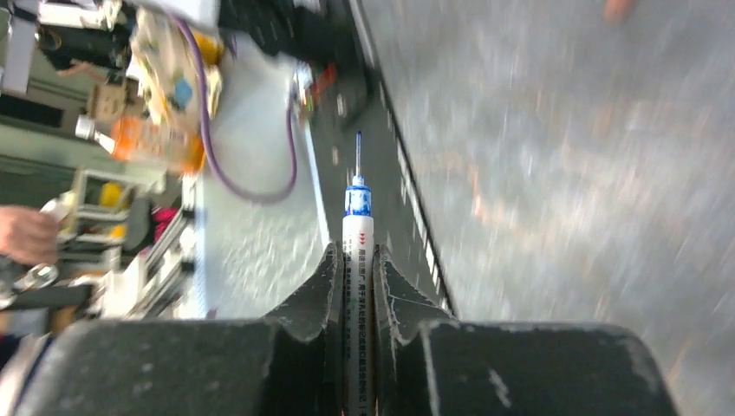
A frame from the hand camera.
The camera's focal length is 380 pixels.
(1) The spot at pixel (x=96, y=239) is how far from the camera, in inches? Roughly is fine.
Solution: 124 in
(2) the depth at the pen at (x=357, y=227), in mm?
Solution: 128 mm
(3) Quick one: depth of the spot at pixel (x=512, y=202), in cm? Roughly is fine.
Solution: 25 cm
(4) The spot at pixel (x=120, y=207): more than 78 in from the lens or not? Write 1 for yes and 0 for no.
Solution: 1
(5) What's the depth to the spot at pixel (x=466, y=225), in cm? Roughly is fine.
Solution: 27 cm
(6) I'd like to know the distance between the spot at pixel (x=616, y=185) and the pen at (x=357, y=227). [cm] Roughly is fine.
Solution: 16 cm
